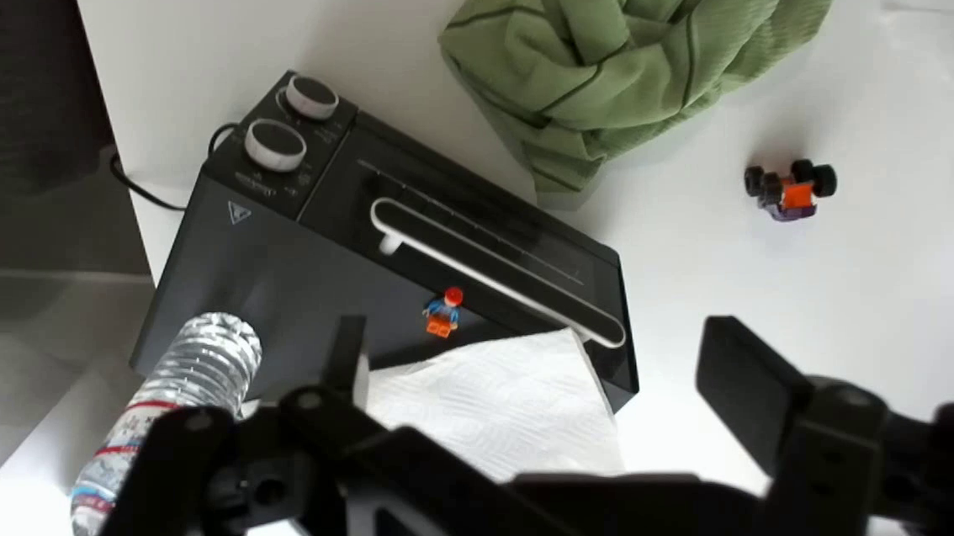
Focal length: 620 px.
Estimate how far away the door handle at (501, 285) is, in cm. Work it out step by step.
Actual size ≈ 19.5 cm
Opposite edges: (370, 217), (618, 346)
Apparent size = √((618 - 370)² + (346 - 217)²) = 280 px
Distance = focal length × actual size / apparent size = 620 × 19.5 / 280 = 43.2 cm
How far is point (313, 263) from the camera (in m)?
0.429
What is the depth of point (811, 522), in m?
0.077
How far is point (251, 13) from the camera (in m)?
0.540
